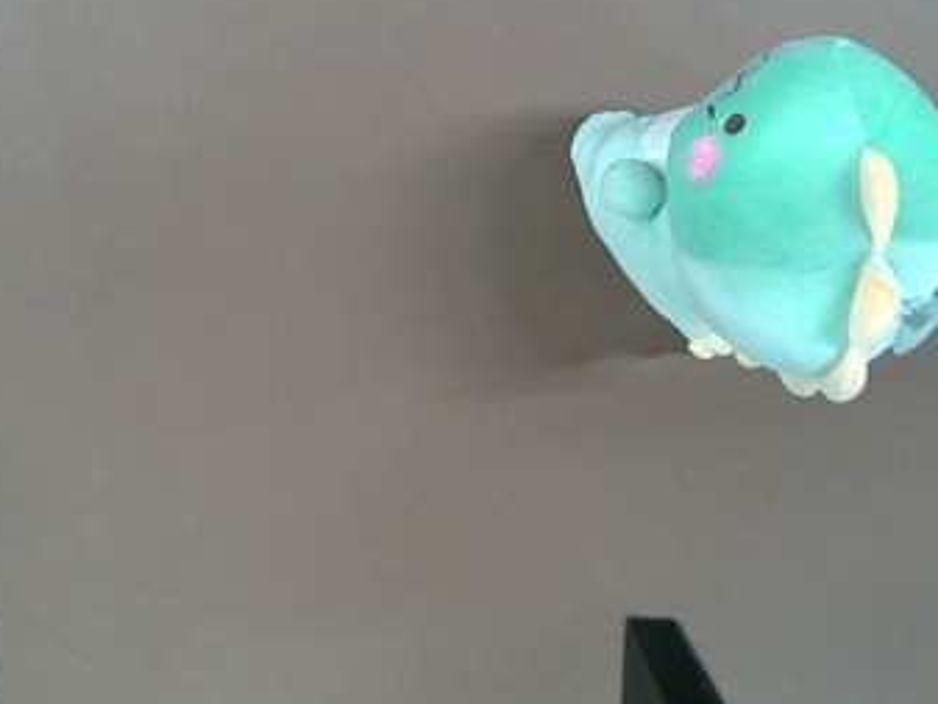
> Along the tool's pointing axis, how far past the tip is the green plush dinosaur?
(a) 21.4 centimetres
(b) 33.2 centimetres
(a) 21.4 centimetres
> Estimate the vertical offset, in the tool frame, from the end-effector axis to the green plush dinosaur.
(a) 5.0 centimetres up
(b) 5.0 centimetres down
(a) 5.0 centimetres up
> In this picture, the green plush dinosaur is left of the gripper or right?
(a) left
(b) right
(b) right
